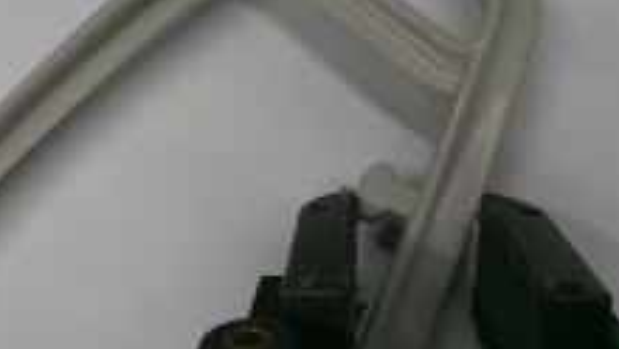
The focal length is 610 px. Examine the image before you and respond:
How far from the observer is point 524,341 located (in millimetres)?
72

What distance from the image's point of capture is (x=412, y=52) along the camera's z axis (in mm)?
123

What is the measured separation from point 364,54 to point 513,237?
6.0cm

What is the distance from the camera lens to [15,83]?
0.132m

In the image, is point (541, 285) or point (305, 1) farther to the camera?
point (305, 1)

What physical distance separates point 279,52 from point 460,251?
0.060m

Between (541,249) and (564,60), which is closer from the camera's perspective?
(541,249)

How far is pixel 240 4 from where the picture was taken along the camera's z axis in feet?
0.435

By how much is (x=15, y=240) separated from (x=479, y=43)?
0.310ft

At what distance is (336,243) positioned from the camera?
81 mm

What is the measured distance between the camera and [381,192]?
0.104 m

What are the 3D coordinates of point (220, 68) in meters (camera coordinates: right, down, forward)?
(-0.018, -0.022, 0.129)

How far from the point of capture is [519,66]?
0.100m

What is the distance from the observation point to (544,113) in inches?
4.72

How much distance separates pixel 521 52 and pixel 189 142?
0.066m

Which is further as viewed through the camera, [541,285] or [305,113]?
[305,113]

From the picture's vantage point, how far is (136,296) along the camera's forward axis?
0.117 metres

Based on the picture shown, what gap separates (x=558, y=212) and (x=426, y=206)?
0.037m

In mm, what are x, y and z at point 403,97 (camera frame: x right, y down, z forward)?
(19, -16, 124)

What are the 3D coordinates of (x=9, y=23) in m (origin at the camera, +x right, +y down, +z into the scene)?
(-0.064, -0.032, 0.136)

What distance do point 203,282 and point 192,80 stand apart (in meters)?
0.042
